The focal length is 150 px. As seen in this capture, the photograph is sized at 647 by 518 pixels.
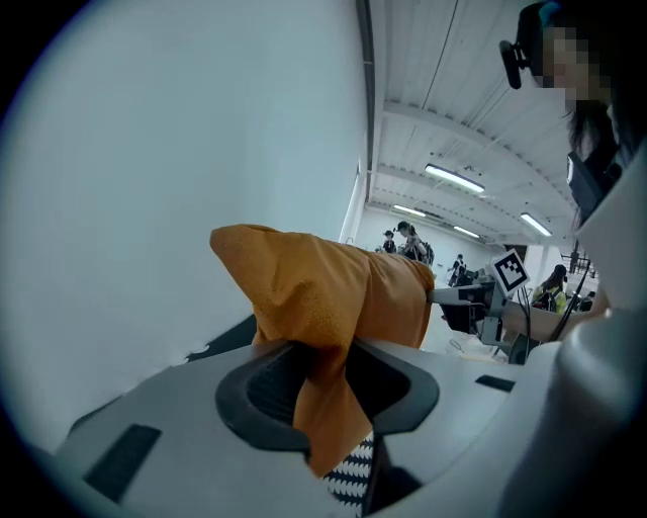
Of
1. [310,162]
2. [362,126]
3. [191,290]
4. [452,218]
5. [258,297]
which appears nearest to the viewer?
[258,297]

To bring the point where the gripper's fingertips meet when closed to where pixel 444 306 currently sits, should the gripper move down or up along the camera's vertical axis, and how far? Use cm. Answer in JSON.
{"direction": "down", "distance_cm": 2.7}

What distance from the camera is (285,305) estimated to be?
0.099m

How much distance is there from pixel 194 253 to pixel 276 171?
333 millimetres

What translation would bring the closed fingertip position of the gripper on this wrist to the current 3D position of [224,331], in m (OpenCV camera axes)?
(-0.301, 0.154, 0.269)

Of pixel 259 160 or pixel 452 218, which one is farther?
pixel 452 218

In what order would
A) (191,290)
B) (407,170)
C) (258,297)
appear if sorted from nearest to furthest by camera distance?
(258,297) < (191,290) < (407,170)

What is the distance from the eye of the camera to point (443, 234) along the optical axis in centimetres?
468.5

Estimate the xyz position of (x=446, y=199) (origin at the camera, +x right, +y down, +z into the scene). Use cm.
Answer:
(339.4, -170.2, 345.1)

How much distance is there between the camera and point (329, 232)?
1.335 m

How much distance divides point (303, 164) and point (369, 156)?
301.0 centimetres

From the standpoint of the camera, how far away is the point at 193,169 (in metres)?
0.190

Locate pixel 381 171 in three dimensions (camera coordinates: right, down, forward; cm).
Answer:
(134.8, -211.8, 321.1)

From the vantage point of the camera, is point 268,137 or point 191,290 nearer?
point 191,290

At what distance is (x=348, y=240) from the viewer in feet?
7.627

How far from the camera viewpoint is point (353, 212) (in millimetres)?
3575

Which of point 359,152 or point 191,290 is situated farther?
point 359,152

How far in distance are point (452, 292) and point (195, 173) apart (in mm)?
488

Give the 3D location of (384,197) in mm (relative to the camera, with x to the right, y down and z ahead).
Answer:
(1961, -2063, 4622)

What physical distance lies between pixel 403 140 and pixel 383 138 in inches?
14.22

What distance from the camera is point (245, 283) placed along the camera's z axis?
102mm

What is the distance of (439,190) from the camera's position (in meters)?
2.922

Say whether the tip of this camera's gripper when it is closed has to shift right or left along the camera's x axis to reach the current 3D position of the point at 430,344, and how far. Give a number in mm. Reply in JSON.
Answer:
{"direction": "right", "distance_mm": 1422}

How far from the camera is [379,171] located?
3.225 metres

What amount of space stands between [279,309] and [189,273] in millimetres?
274

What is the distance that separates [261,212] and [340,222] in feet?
4.672

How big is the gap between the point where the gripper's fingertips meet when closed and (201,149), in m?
0.342
